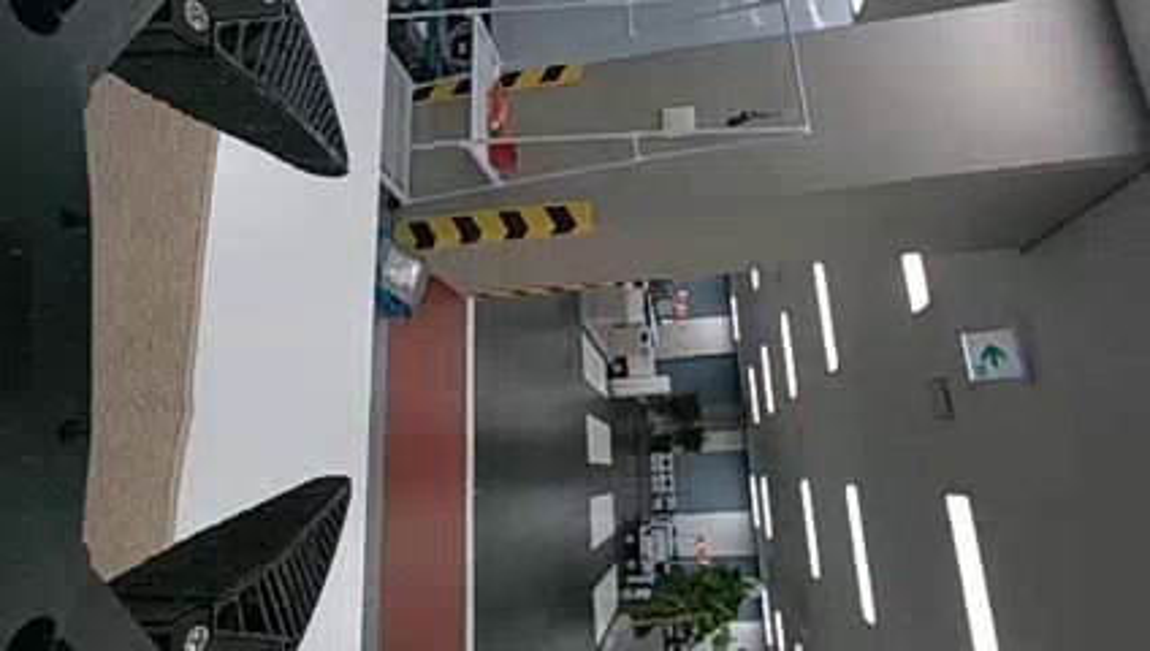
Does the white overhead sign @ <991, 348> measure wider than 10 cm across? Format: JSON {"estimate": true}
